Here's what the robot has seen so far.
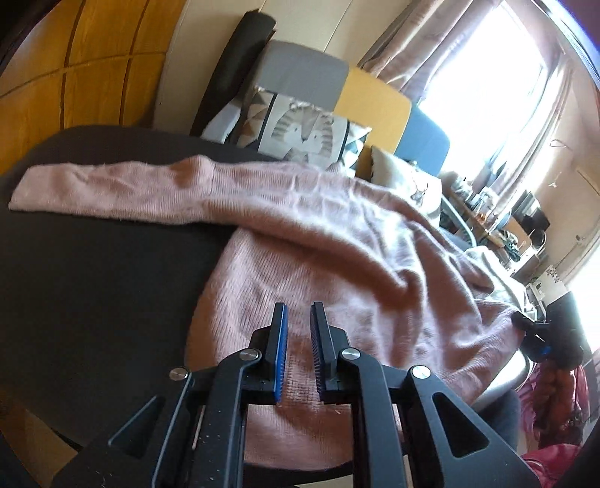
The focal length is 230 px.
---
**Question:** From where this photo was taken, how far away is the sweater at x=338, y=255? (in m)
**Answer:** About 0.307 meters.

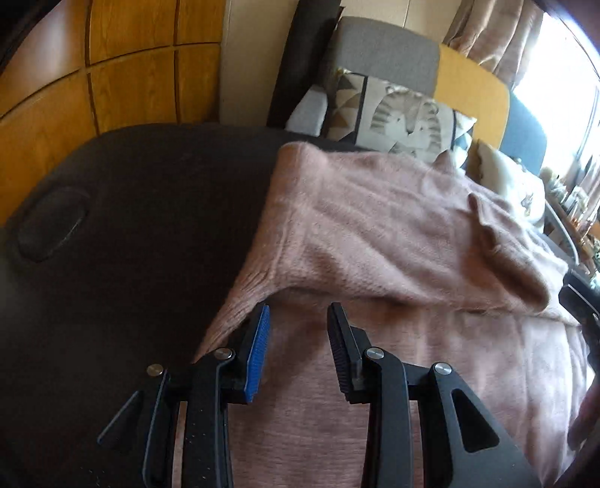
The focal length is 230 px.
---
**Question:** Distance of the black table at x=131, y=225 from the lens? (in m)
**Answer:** About 0.156 meters.

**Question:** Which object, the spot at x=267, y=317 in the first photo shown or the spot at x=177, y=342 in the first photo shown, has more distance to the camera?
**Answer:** The spot at x=267, y=317 in the first photo shown.

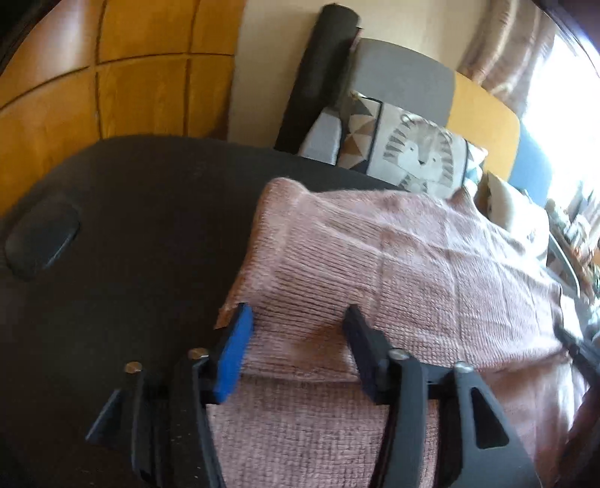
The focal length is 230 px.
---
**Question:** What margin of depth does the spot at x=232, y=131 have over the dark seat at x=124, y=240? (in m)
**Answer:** About 0.924 meters.

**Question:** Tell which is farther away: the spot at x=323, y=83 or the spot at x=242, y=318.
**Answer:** The spot at x=323, y=83.

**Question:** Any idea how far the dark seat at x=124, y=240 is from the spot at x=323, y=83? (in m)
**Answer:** About 0.833 meters.

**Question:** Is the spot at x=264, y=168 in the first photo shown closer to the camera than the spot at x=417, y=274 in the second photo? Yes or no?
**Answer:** No.

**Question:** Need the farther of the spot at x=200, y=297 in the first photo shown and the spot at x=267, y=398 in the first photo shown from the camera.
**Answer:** The spot at x=200, y=297 in the first photo shown.

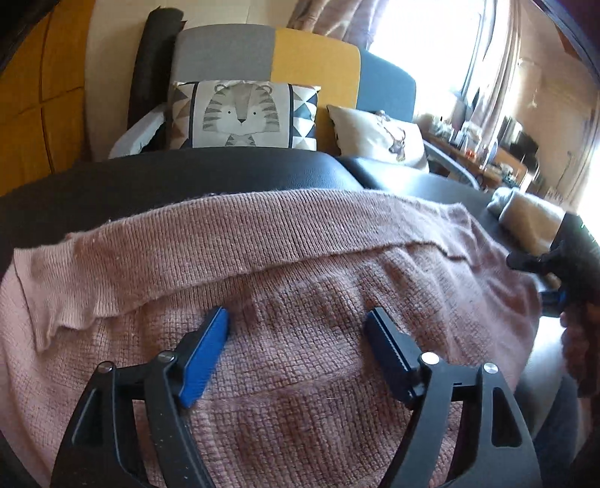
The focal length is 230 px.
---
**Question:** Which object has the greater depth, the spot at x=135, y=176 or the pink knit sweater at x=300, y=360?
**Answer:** The spot at x=135, y=176.

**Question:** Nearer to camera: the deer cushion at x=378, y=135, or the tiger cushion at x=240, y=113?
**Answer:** The tiger cushion.

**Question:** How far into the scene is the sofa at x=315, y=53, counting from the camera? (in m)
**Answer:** About 0.682 meters.

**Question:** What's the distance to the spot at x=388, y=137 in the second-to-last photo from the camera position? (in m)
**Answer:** About 0.583 meters.

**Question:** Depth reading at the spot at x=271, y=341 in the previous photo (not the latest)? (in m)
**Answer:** About 0.108 meters.

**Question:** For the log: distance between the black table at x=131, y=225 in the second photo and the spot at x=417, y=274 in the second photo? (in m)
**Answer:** About 0.224 meters.

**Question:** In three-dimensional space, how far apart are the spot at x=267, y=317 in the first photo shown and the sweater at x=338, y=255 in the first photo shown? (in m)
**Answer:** About 0.134 meters.

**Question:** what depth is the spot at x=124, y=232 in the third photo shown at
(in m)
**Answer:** About 0.153 meters.

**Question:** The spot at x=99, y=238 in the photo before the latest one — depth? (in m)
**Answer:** About 0.143 meters.

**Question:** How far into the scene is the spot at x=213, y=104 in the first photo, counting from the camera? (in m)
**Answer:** About 0.853 meters.

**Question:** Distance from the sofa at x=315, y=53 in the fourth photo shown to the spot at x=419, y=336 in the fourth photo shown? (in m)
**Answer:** About 1.020 meters.

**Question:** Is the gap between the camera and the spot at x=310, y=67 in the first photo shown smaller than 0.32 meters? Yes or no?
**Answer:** No.

